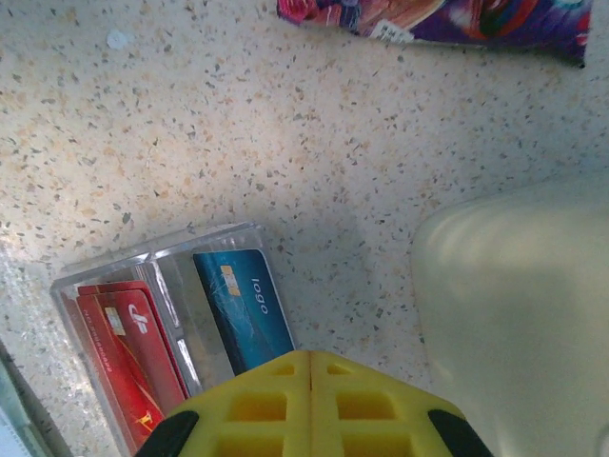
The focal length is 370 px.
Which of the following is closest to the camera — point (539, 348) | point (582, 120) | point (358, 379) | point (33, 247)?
point (358, 379)

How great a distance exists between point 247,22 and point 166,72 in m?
0.04

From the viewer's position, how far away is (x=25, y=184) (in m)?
0.15

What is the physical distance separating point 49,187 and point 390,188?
14.7 cm

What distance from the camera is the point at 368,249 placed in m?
0.18

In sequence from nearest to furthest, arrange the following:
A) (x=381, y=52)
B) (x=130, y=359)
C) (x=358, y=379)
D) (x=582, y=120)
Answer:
(x=358, y=379) < (x=130, y=359) < (x=381, y=52) < (x=582, y=120)

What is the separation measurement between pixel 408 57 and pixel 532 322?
12.9 cm

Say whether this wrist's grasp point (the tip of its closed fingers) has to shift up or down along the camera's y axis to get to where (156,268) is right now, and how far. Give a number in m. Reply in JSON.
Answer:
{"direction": "up", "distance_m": 0.023}

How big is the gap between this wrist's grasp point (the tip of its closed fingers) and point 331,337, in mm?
87

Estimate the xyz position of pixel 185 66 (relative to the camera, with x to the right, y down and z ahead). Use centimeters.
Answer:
(-5.1, -7.0, 15.6)

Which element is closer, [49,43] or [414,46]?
[49,43]

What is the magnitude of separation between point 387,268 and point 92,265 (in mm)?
132

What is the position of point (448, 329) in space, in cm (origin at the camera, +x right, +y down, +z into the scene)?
(6.1, 4.2, 15.9)

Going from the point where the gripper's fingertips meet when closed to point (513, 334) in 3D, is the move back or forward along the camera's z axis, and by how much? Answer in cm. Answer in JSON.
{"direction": "forward", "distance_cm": 2.2}

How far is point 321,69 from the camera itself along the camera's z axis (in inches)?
6.57

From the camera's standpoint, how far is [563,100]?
192 mm

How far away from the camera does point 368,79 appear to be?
172mm

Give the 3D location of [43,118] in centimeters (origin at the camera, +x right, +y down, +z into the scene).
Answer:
(-10.5, -4.6, 14.7)

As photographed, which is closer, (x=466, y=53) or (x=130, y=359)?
(x=130, y=359)

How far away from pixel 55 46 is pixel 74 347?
123 mm

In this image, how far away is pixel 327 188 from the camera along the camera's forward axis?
0.17m

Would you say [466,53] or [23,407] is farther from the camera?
[466,53]

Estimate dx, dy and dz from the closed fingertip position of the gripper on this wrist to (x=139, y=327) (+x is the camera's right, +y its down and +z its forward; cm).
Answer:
(-5.6, -0.4, 2.8)

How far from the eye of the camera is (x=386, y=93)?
17.4cm

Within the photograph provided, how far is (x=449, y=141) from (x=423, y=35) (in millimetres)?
50

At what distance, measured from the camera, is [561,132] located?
19.3cm

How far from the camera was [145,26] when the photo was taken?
0.498 feet
